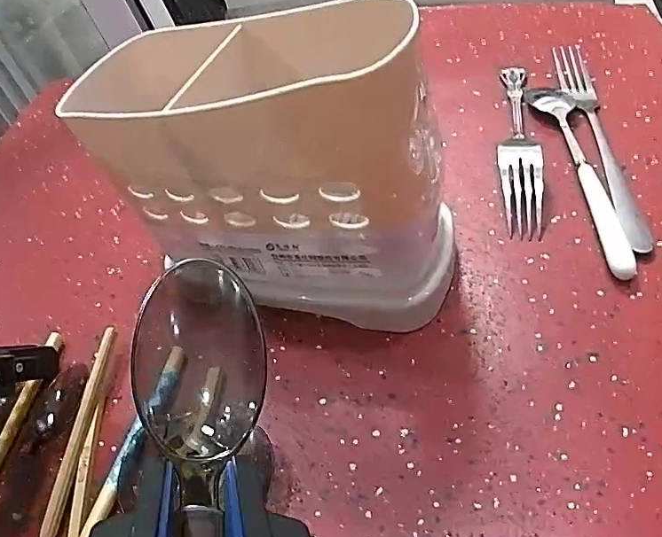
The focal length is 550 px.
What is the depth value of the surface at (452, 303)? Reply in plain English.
The depth is 267 millimeters.

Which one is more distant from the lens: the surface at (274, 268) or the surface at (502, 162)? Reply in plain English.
Probably the surface at (502, 162).

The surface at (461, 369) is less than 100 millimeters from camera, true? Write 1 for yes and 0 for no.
0

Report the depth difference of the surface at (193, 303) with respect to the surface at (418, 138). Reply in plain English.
Looks like -66 millimeters.

